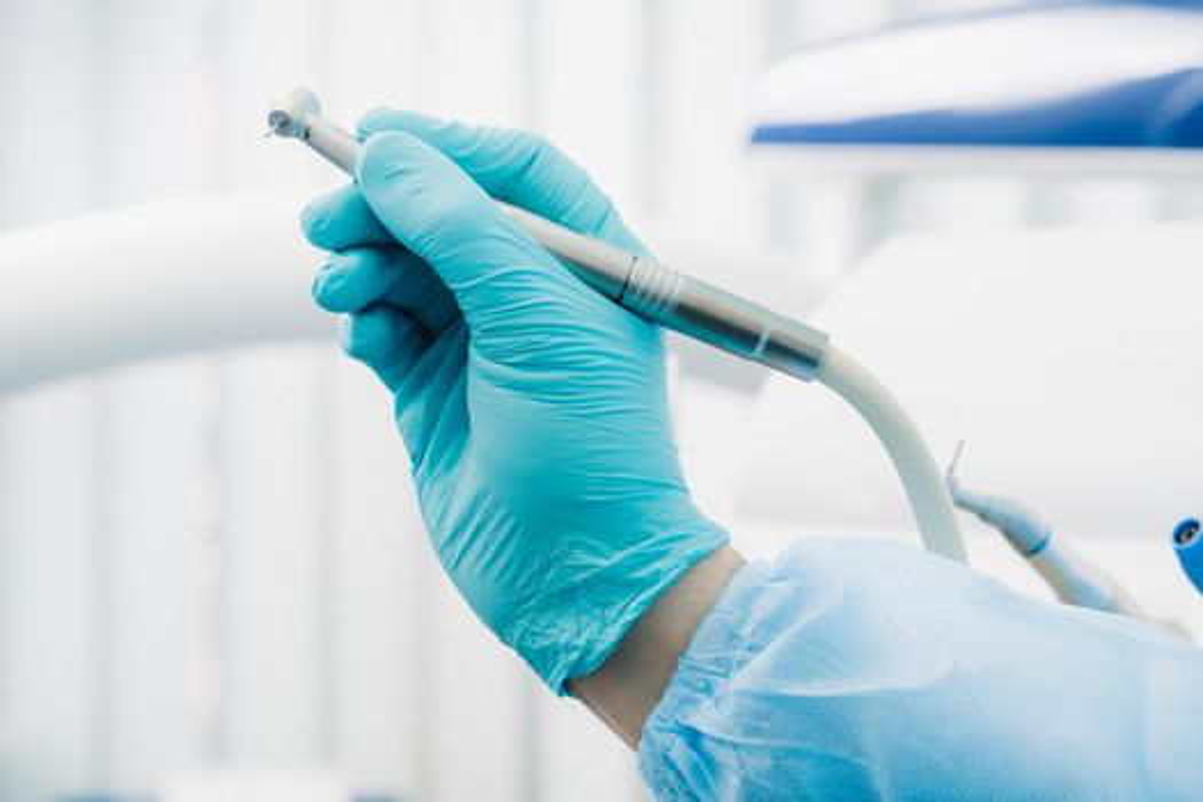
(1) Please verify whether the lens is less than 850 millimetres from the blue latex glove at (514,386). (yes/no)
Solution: yes
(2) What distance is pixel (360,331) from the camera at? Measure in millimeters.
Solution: 545 millimetres
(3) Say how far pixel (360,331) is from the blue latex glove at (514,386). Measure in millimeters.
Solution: 51 millimetres
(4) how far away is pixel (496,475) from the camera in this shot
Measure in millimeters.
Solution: 525 millimetres
